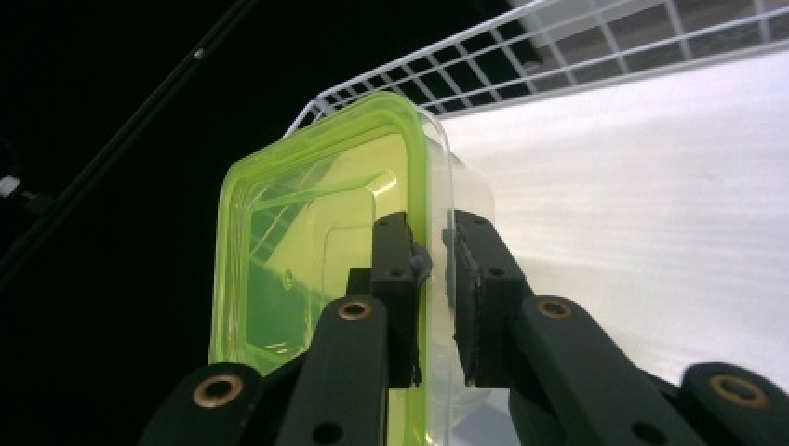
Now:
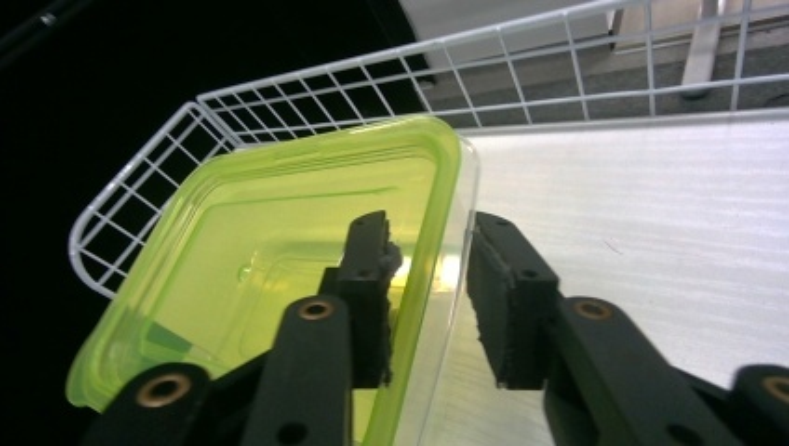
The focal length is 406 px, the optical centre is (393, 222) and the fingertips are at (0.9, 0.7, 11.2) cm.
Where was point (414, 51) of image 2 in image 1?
[504, 20]
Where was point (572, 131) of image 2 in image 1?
[672, 73]
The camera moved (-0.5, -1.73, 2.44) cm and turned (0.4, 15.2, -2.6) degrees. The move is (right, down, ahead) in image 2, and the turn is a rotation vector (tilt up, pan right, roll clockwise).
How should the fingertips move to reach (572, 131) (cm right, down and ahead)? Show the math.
In image 1: (672, 73)
Lens distortion: small
Without the rotation = (672, 73) rotated by (-0.4, -15.2, 2.6) degrees = (540, 104)
Disparity in x = 540 - 572 = -32 px
Pixels from centre = 540 - 393 = 147 px
Depth = (focal length * move right - pixels from centre * move ahead) / disparity = (406 * (-0.5) - 147 * 2.44) / (-32) = (-203 - 358.68) / (-32) = -561.68 / (-32) = 17.6 cm
Right of the camera = (x - centre x) * depth / focal length = (572 - 393) * 17.6 / 406 = 7.8 cm
Down from the camera = (y - centre y) * depth / focal length = (131 - 222) * 17.6 / 406 = -3.9 cm
From the fingertips = (right, down, depth) - fingertips = (7.8, -3.9, 17.6) - (0.9, 0.7, 11.2) = (6.9, -4.6, 6.4) cm
If I closed now, would that point be between the fingertips? no
